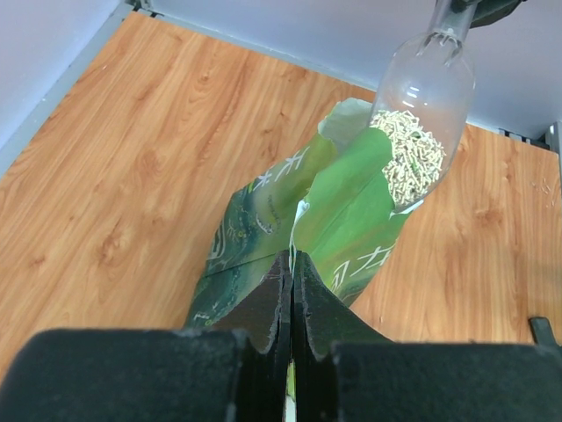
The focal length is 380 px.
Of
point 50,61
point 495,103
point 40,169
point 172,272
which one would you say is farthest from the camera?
point 495,103

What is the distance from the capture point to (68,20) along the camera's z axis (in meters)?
0.519

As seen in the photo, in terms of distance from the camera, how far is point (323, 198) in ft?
0.536

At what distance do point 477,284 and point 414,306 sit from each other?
9.3cm

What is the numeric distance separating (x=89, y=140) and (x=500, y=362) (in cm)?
53.0

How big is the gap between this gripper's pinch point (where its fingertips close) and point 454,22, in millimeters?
199

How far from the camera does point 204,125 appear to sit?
516 millimetres

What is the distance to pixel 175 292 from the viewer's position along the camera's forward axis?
0.413 m

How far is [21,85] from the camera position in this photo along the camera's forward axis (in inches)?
18.90

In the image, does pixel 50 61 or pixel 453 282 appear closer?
pixel 453 282

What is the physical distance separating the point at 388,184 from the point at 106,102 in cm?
43.8

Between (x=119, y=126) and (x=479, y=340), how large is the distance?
51.8 centimetres

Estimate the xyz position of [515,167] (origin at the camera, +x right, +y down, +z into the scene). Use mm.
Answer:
(356, -66, 558)

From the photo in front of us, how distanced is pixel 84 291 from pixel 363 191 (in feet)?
1.113

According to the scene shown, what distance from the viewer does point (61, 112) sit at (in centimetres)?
49.5

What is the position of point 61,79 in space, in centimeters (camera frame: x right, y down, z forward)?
(-30.0, -17.9, 52.7)

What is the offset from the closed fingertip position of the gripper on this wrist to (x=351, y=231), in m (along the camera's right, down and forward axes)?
(0.030, -0.009, 0.037)

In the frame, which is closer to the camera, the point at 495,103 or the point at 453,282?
the point at 453,282

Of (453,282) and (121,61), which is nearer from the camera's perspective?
(453,282)

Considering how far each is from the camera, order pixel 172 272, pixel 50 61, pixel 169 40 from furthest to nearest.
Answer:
pixel 169 40
pixel 50 61
pixel 172 272

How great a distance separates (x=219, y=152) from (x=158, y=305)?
20.6 centimetres

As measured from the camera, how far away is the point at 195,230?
17.62 inches

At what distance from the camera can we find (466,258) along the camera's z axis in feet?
1.570

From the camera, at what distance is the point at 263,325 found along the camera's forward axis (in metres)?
0.078

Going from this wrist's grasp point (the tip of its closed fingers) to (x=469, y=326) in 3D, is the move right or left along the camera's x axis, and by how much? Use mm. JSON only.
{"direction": "right", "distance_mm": 219}

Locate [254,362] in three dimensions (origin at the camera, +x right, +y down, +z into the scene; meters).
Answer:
(-0.003, 0.016, 0.041)

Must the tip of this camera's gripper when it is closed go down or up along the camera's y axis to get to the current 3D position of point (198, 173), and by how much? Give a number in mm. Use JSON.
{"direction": "up", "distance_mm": 66}
